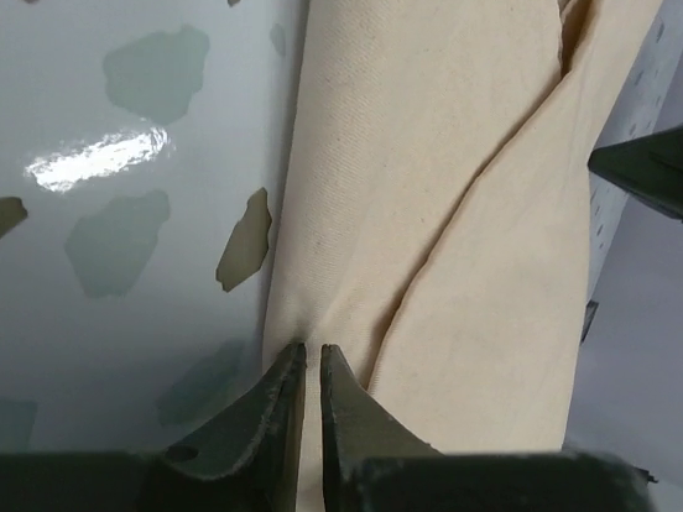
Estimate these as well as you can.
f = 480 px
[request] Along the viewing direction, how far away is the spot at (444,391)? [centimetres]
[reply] 22 centimetres.
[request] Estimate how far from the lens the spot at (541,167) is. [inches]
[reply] Its depth is about 9 inches.
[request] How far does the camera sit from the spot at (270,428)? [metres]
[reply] It's 0.08 metres away.
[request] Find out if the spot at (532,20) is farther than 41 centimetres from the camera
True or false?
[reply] False
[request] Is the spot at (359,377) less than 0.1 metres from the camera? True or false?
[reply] False
